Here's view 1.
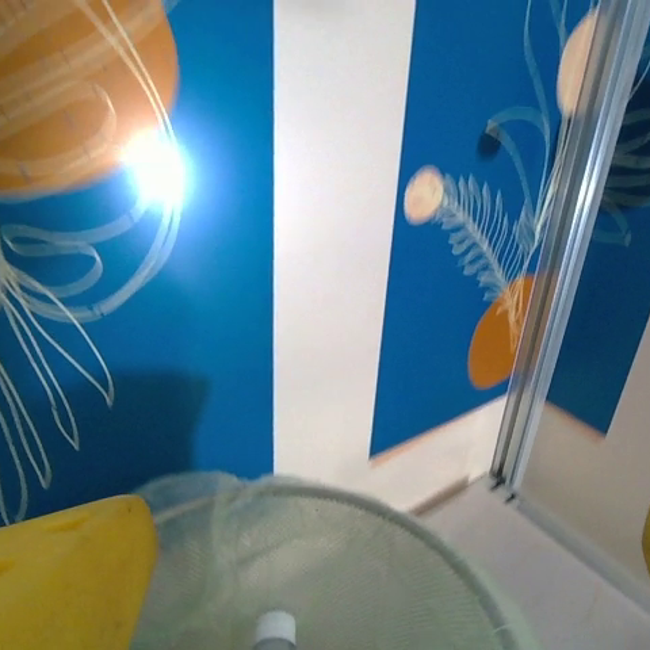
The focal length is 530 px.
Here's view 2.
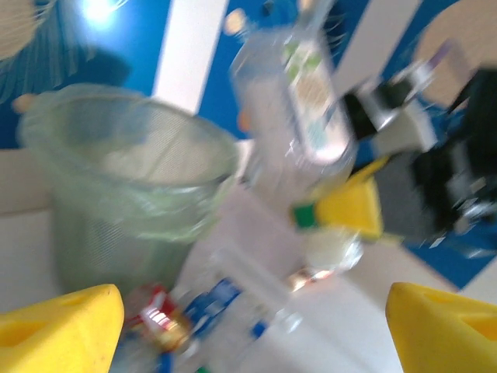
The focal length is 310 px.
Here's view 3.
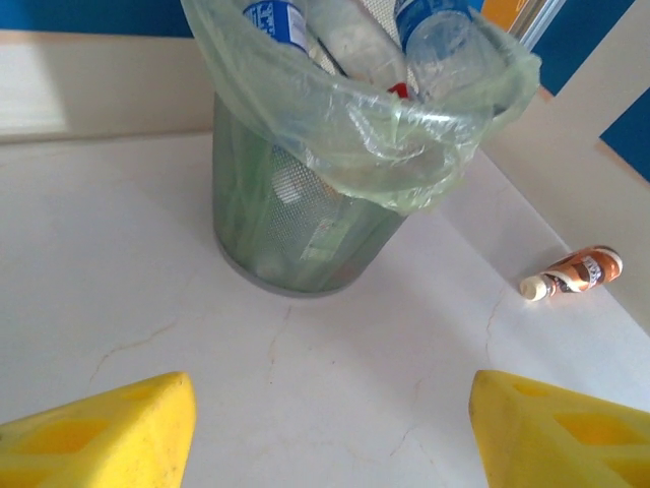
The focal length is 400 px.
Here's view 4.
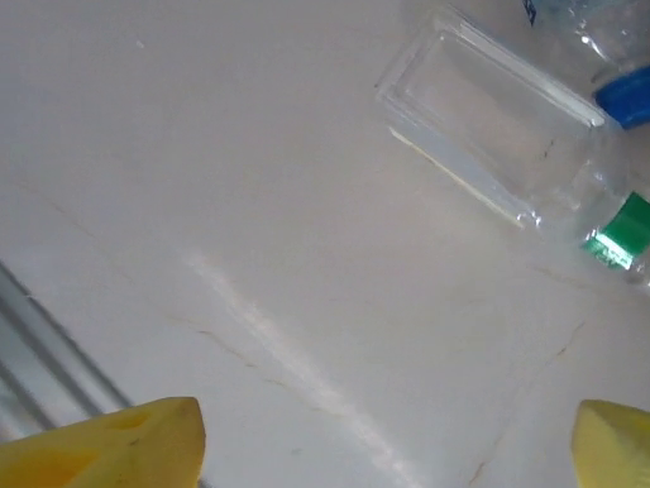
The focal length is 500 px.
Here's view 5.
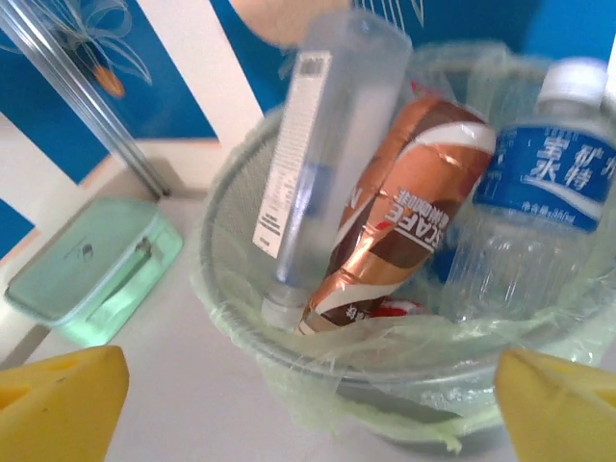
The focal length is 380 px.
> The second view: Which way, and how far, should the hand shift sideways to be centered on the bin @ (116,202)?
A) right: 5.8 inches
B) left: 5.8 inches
B)
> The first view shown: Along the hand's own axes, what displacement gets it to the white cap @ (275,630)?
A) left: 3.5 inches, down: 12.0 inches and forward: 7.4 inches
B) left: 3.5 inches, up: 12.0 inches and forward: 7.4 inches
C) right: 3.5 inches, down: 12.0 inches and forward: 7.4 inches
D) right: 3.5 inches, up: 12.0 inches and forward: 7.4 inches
A)
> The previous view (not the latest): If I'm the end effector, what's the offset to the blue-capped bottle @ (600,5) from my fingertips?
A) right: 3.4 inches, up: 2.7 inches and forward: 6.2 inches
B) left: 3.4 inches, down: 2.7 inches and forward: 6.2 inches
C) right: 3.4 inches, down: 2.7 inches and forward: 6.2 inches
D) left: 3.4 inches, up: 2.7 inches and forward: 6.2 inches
A)
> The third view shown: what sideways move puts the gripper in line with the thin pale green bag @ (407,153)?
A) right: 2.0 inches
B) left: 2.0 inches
A)
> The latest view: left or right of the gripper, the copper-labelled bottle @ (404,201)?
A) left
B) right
B)
